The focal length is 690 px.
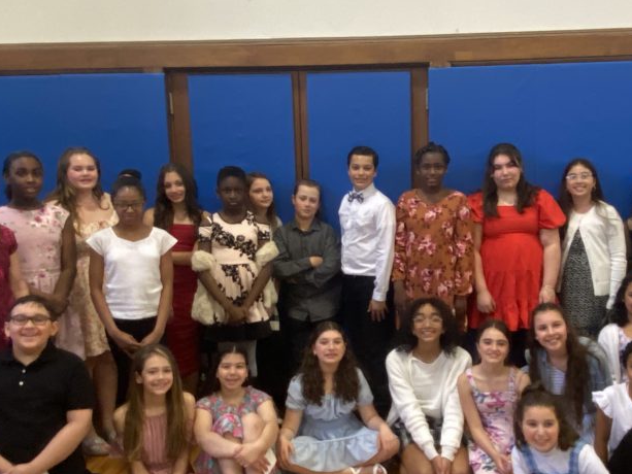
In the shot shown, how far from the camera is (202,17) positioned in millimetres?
4063

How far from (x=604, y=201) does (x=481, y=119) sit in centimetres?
81

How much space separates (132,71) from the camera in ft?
13.4

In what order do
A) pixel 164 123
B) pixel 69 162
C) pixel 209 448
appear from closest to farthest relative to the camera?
pixel 209 448 → pixel 69 162 → pixel 164 123

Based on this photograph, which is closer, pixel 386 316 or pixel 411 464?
pixel 411 464

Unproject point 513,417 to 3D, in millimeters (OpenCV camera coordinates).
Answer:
(785, 718, 2633)

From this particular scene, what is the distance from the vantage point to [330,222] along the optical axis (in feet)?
13.1

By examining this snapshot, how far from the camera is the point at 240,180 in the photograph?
3464 mm

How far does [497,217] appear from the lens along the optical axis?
3.37 m

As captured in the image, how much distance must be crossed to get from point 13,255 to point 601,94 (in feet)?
9.94

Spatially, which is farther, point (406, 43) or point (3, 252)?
point (406, 43)

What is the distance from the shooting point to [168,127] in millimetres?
4047

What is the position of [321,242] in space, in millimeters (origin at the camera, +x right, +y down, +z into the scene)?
(32, 32, 3571)

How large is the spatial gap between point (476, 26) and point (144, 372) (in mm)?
2592

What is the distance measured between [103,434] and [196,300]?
87 centimetres

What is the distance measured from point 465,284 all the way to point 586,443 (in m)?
1.05

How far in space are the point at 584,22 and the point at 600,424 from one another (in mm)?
2301

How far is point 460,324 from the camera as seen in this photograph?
3.41 metres

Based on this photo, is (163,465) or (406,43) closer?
(163,465)

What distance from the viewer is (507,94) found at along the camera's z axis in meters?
3.75

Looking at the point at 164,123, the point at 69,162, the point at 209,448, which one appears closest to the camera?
the point at 209,448

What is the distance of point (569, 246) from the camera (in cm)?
336

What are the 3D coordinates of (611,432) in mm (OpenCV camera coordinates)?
(1190, 787, 2634)
